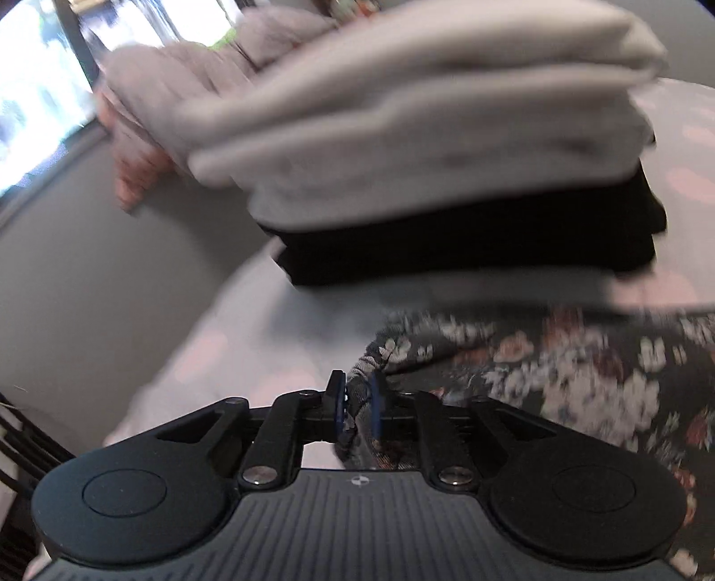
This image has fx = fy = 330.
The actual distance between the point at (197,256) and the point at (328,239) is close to 0.984 m.
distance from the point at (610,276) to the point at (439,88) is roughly 0.161 m
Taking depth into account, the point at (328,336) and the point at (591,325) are 0.178 m apart.
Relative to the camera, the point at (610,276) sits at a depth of 0.170 m.
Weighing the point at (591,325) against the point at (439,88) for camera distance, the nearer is the point at (439,88).
